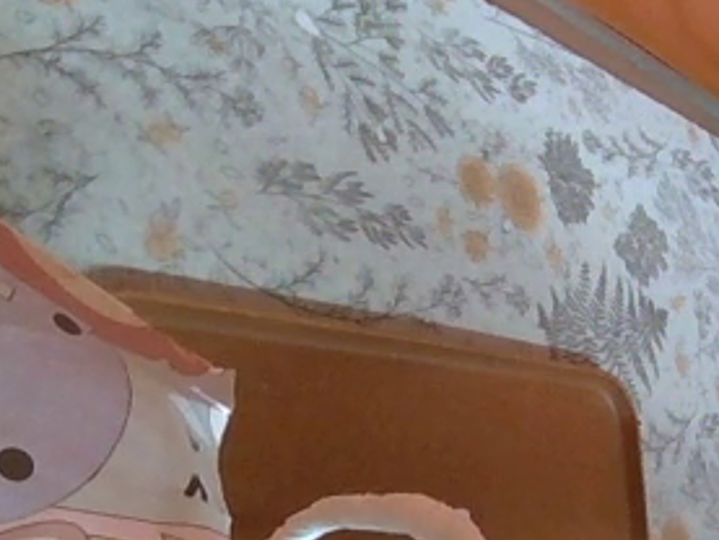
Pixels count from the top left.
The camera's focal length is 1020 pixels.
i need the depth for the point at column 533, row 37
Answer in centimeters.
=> 64.3 cm.
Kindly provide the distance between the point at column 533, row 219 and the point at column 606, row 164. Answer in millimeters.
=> 105 mm.
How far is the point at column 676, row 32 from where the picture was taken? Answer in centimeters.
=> 75.7 cm.
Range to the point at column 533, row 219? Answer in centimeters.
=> 59.8 cm.
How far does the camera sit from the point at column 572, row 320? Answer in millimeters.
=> 603 mm.
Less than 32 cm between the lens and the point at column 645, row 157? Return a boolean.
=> False
